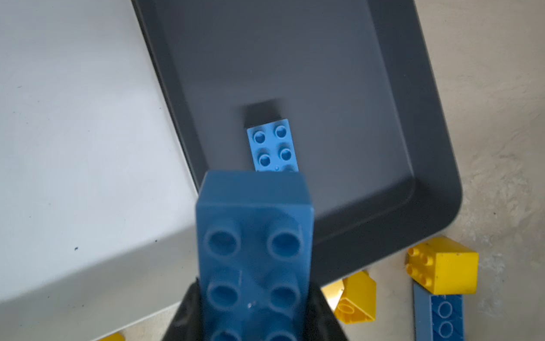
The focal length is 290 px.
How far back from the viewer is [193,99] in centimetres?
21.5

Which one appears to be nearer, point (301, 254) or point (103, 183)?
point (301, 254)

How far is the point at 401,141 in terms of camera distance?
26.2cm

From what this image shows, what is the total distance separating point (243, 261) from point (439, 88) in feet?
0.85

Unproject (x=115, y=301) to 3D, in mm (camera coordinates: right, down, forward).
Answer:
(-113, 86, 212)

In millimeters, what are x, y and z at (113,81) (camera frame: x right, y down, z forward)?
(-119, -62, 201)

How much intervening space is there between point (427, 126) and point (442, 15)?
10.3 centimetres

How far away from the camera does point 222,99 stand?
8.65 inches

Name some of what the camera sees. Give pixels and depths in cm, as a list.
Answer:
- blue eight-stud brick (254, 237): 8.0 cm

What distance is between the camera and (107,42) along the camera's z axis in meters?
0.20

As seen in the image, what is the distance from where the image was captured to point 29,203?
0.20 m

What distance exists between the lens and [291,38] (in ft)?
0.74

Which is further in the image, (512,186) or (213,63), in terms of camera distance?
(512,186)

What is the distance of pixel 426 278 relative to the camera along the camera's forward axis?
0.845 feet

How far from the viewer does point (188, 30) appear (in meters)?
0.21

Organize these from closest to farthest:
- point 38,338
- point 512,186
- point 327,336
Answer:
1. point 327,336
2. point 38,338
3. point 512,186

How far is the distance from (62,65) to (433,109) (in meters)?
0.28

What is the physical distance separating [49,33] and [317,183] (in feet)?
0.75
